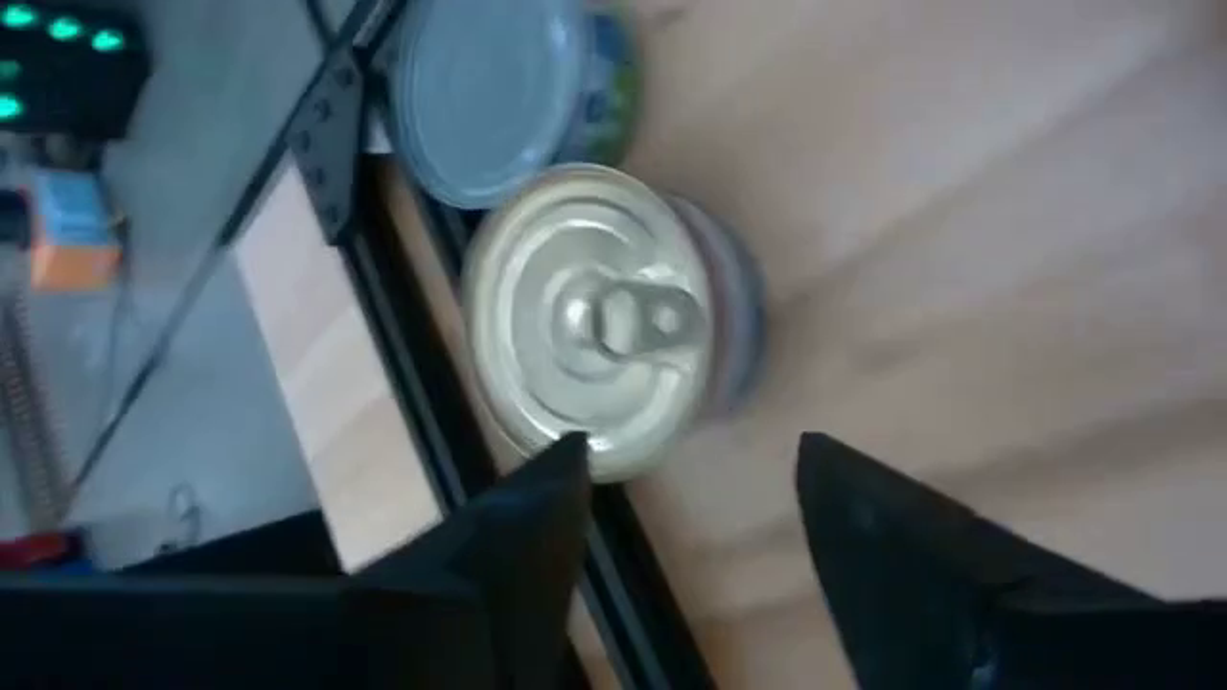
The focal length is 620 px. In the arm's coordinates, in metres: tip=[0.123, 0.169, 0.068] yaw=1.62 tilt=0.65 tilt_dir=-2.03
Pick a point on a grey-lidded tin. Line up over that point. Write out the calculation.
Grey-lidded tin: pixel (487, 96)
Spot straight below the gripper: (815, 403)
Gap right in the image ≈ -0.096 m
Gap up in the image ≈ 0.097 m
Image right, in the arm's axes = (cos(yaw), sin(yaw)) = (cos(1.62), sin(1.62)) = (-0.049, 0.999)
Image up, in the arm's axes = (-sin(yaw), cos(yaw)) = (-0.999, -0.049)
Move = gap right × image right + gap up × image up = -0.096 × (-0.049, 0.999) + 0.097 × (-0.999, -0.049) = (-0.092, -0.101) m
New position = tip + move = (0.123, 0.169) + (-0.092, -0.101) = (0.031, 0.068) m
Length of the move = √((-0.092)² + (-0.101)²) = 0.137 m
Already lined up (within 0.02 m)? 0.137 ≥ 0.02, so no
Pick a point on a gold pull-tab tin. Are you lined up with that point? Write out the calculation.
Gold pull-tab tin: pixel (583, 315)
Spot straight below the gripper: (815, 403)
Gap right in the image ≈ -0.054 m
Gap up in the image ≈ 0.026 m
Image right, in the arm's axes = (cos(yaw), sin(yaw)) = (cos(1.62), sin(1.62)) = (-0.049, 0.999)
Image up, in the arm's axes = (-sin(yaw), cos(yaw)) = (-0.999, -0.049)
Move = gap right × image right + gap up × image up = -0.054 × (-0.049, 0.999) + 0.026 × (-0.999, -0.049) = (-0.023, -0.055) m
New position = tip + move = (0.123, 0.169) + (-0.023, -0.055) = (0.100, 0.114) m
Length of the move = √((-0.023)² + (-0.055)²) = 0.060 m
Lined up (within 0.02 m)? 0.060 ≥ 0.02, so no
